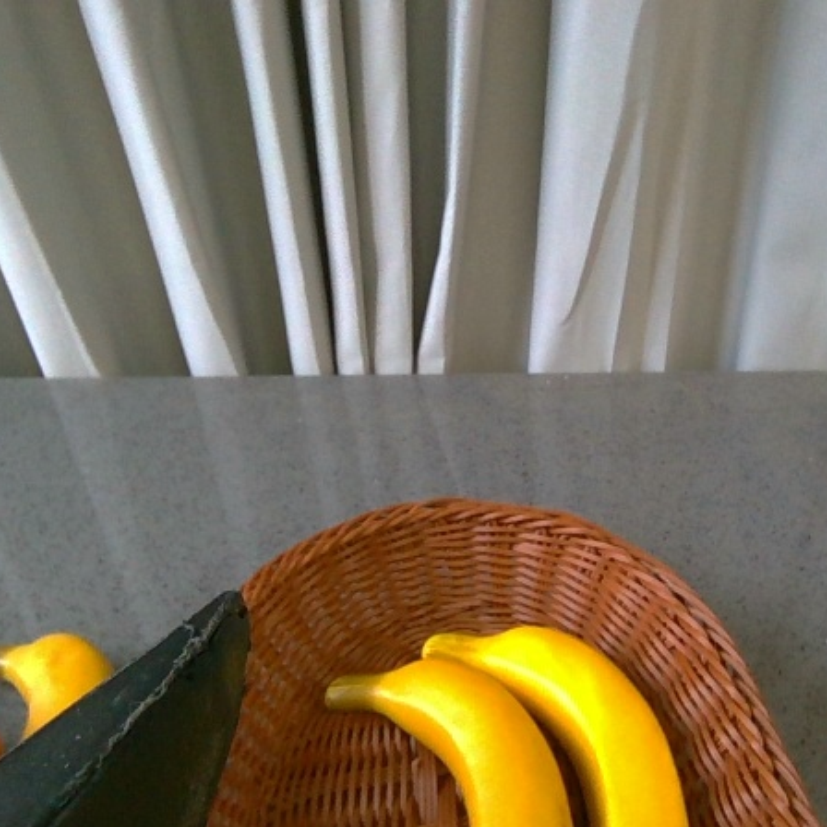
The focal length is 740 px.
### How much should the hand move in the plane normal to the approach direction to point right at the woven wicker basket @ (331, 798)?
left by 78 mm, then down by 218 mm

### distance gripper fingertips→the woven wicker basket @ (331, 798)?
262 mm

